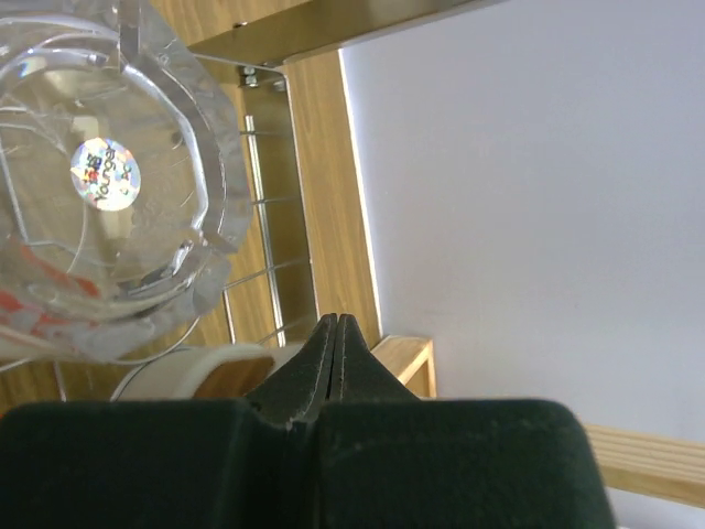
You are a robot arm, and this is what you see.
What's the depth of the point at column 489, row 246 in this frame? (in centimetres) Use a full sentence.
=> In this image, the depth of the point at column 489, row 246 is roughly 41.4 cm.
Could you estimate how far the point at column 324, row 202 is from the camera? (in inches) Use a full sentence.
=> From the lens, the point at column 324, row 202 is about 15.1 in away.
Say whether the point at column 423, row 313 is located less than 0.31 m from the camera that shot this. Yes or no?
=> no
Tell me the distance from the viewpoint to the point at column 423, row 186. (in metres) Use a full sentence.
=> From where the picture was taken, the point at column 423, row 186 is about 0.424 m away.
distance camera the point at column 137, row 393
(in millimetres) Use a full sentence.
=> The point at column 137, row 393 appears at a camera distance of 203 mm.
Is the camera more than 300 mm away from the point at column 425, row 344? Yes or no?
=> yes
